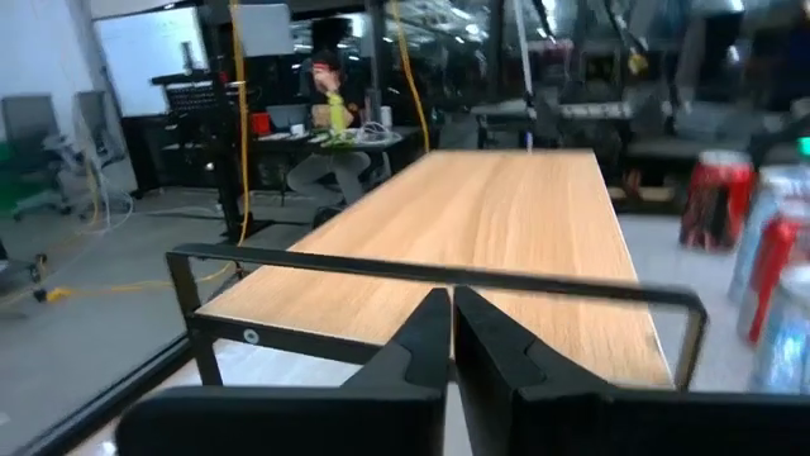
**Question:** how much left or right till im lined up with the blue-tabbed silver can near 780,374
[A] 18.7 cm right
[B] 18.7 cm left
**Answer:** [A]

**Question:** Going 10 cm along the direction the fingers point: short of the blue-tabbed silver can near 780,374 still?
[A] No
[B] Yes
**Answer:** [A]

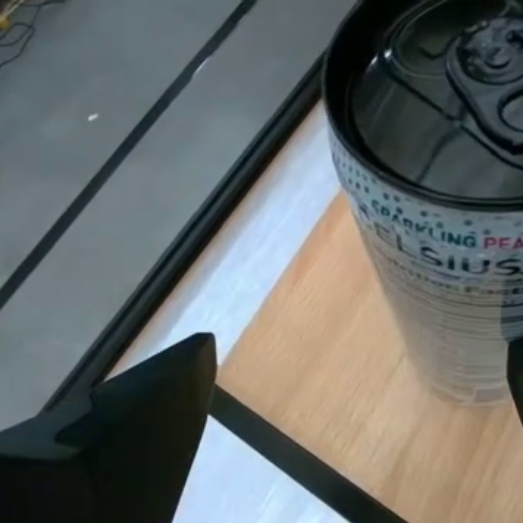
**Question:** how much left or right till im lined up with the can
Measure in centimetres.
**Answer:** 1.8 cm right

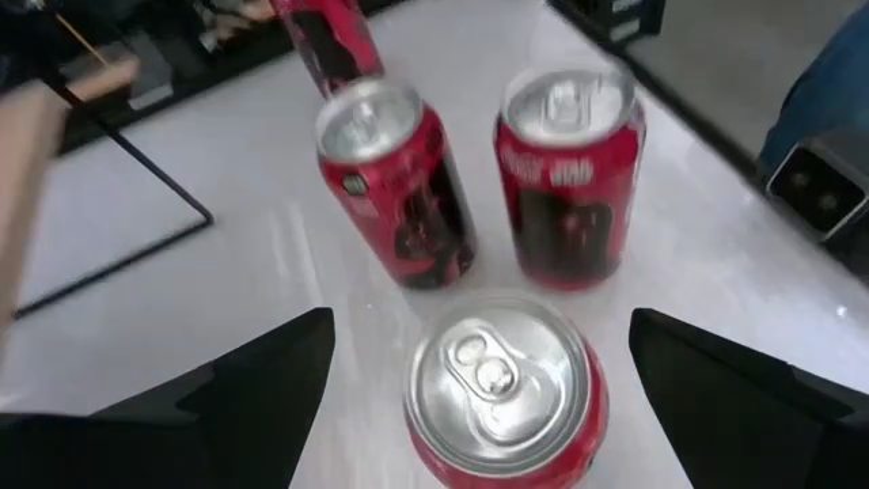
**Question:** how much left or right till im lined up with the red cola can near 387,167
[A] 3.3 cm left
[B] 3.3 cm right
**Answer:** [A]

